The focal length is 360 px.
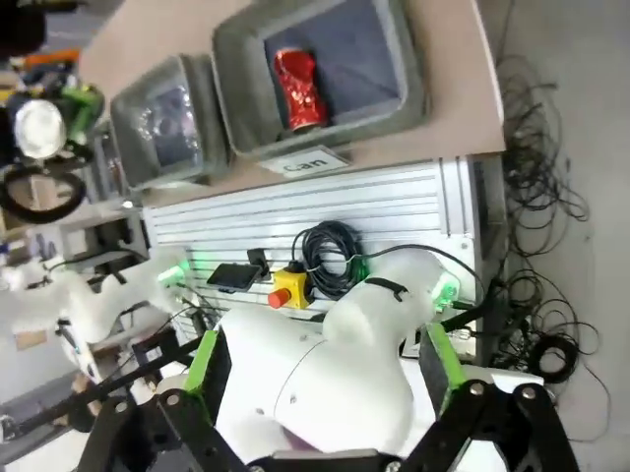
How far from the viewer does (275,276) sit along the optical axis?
78.2 centimetres

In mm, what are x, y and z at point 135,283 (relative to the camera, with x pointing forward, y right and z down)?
(983, -547, 121)

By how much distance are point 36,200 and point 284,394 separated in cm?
258.1

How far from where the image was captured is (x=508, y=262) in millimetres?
1209

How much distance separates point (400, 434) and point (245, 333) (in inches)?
7.73

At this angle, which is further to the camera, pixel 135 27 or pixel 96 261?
pixel 96 261

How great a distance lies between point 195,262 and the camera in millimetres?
1047

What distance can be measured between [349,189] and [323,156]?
22.4 cm

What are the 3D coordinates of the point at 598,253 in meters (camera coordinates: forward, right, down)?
(0.998, 1.026, 0.034)

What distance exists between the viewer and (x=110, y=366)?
2240 mm

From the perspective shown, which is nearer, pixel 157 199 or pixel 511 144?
pixel 157 199

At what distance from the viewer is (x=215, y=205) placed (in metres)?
0.93

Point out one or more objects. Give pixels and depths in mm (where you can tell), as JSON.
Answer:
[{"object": "basket", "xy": [395, 92]}, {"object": "red can", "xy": [298, 88], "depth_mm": 465}, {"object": "held can", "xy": [41, 126], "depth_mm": 246}]

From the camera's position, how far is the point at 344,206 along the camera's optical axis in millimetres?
701

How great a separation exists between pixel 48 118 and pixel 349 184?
20.97 inches

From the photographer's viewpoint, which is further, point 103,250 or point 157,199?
point 103,250

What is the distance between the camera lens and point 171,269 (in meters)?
1.04

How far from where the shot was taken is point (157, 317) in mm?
2556
